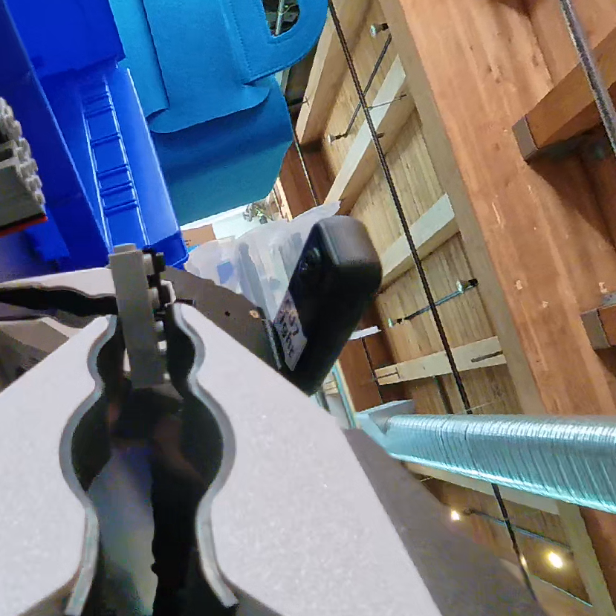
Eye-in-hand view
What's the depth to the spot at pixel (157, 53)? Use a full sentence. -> The camera sees the spot at pixel (157, 53) at a depth of 66.7 cm.
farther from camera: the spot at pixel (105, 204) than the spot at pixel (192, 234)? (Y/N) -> N
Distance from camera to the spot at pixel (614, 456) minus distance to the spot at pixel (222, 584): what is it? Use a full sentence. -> The additional distance from the camera to the spot at pixel (614, 456), beyond the spot at pixel (222, 584), is 293.0 cm.
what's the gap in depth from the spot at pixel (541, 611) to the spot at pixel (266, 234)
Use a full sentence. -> Subtracting the depth of the spot at pixel (541, 611) from that of the spot at pixel (266, 234) gives 191.5 cm.
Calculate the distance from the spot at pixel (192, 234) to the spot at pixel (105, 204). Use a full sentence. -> A string stretched from the spot at pixel (192, 234) to the spot at pixel (105, 204) would measure 308.0 cm.
